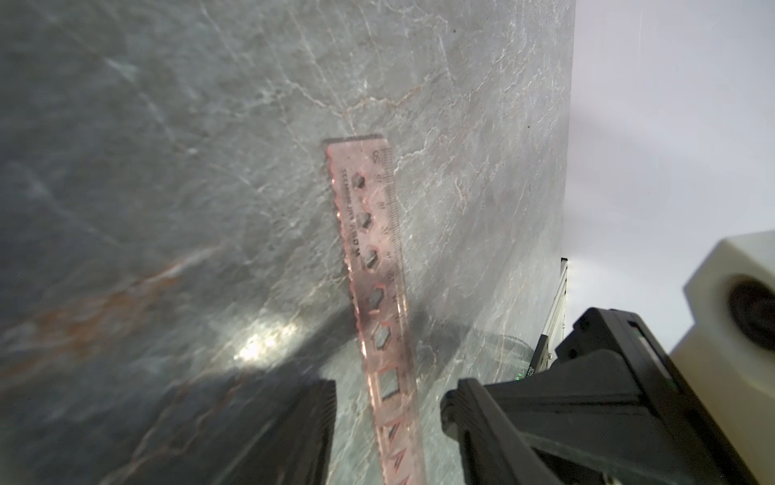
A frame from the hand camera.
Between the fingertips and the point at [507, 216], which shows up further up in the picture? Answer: In the picture, the point at [507, 216] appears further up.
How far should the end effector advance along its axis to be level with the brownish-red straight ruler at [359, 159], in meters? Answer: 0.038 meters more.
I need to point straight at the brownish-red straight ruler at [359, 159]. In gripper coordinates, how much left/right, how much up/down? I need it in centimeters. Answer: Move the gripper 1.1 centimeters to the left and 6.8 centimeters up.
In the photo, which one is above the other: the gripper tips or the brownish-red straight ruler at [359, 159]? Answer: In the photo, the brownish-red straight ruler at [359, 159] is above the gripper tips.
